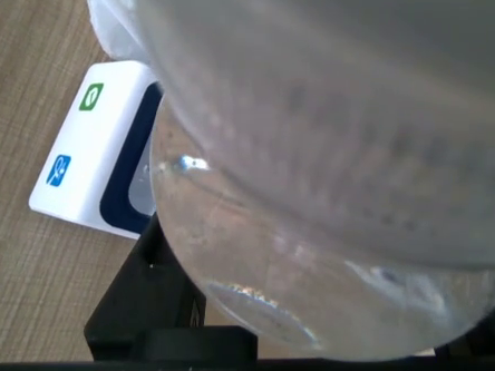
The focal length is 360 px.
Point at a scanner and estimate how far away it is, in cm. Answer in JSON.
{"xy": [84, 160], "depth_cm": 22.1}
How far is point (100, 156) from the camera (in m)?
0.222
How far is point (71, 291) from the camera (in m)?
0.246
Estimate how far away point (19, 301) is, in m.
0.225
